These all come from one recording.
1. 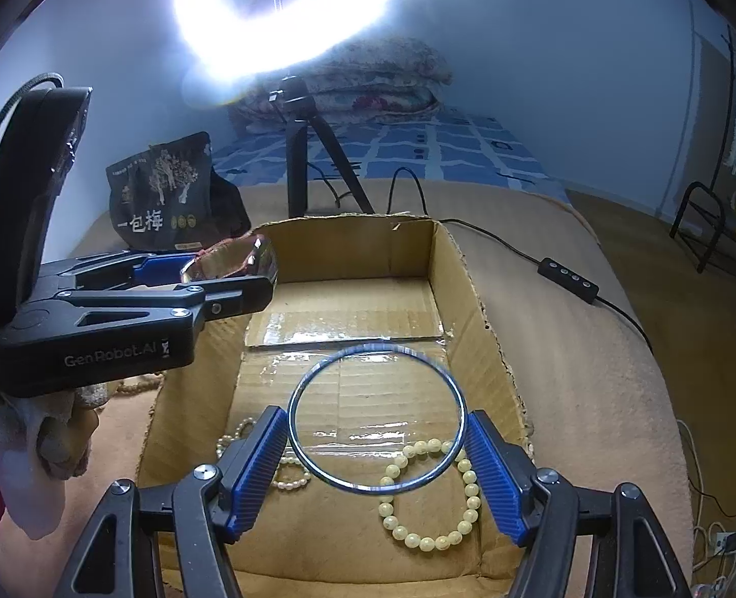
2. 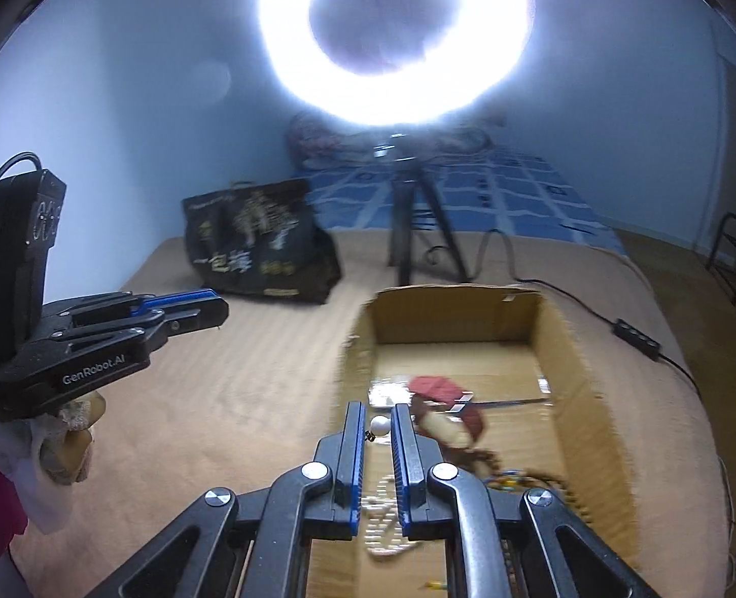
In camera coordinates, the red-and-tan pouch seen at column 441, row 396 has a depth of 7.4 inches.
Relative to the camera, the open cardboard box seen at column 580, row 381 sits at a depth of 7.4 inches.
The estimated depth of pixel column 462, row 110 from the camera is 33.7 inches.
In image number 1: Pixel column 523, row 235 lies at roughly 13.9 inches from the camera.
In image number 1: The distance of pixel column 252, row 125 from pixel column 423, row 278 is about 42.1 inches.
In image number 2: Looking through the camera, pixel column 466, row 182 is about 31.4 inches away.
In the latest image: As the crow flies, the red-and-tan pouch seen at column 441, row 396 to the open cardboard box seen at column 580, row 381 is 4.4 inches.
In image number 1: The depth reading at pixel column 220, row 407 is 7.2 inches.
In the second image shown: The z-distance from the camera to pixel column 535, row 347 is 10.6 inches.
